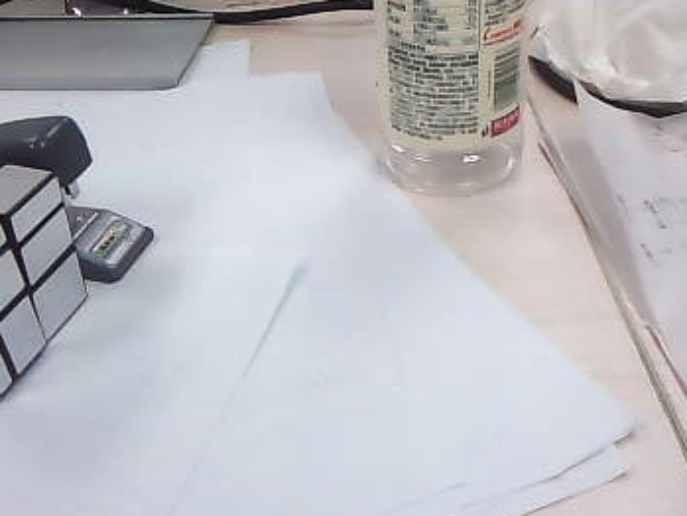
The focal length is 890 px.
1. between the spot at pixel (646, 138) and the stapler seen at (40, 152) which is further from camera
the spot at pixel (646, 138)
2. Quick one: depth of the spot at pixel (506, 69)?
35.8 centimeters
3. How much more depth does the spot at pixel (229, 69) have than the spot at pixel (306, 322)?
17.5 centimeters
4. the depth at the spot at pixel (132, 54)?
51.4 centimeters
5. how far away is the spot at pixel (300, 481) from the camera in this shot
27.0 centimeters
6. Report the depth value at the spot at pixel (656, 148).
39.8 centimeters
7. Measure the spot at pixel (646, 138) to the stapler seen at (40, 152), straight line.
26.1 centimeters
